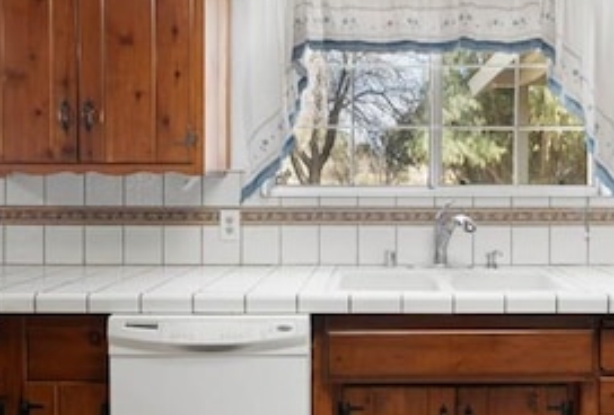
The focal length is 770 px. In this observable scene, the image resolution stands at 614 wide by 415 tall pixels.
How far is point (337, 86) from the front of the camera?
296 centimetres

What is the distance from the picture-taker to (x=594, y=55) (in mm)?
2786

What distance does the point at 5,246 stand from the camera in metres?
3.00

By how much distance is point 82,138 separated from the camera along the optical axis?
267 centimetres

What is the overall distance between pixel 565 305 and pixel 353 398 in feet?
2.26

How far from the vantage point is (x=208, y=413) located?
226 centimetres

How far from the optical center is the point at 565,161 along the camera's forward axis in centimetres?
291

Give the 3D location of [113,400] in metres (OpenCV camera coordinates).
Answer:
(-0.54, 0.55, 2.29)

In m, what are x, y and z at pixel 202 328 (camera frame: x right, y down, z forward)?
(-0.29, 0.34, 2.25)

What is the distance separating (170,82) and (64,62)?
0.36m

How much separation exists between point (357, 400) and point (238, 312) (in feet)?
1.48

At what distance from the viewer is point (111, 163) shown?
267 cm

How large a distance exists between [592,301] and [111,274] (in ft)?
5.32

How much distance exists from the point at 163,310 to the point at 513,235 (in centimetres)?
134

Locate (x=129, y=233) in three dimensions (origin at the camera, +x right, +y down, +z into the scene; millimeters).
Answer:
(-653, 95, 2967)

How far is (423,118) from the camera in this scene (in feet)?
9.67

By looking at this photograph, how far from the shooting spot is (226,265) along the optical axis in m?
2.94

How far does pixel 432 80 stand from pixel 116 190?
4.16 ft
